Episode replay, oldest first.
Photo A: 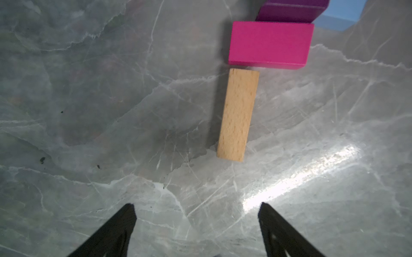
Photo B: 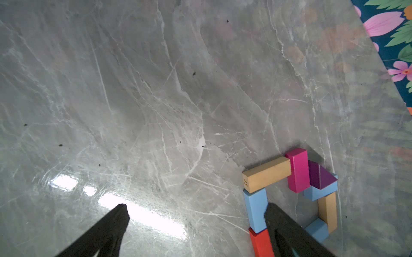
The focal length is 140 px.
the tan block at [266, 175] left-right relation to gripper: right
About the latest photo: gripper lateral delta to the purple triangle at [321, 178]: right: 18.4 cm
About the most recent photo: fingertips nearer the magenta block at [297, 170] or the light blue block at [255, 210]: the light blue block
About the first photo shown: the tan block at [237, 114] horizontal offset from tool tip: right: 3.2 cm
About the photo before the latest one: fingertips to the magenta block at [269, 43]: right: 5.5 cm, then up: 9.4 cm, then forward: 7.0 cm
